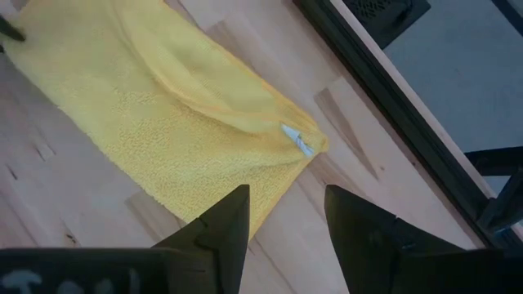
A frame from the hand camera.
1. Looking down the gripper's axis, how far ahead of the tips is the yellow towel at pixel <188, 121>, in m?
0.146 m
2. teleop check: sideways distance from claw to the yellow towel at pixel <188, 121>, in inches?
3.2 in to the left
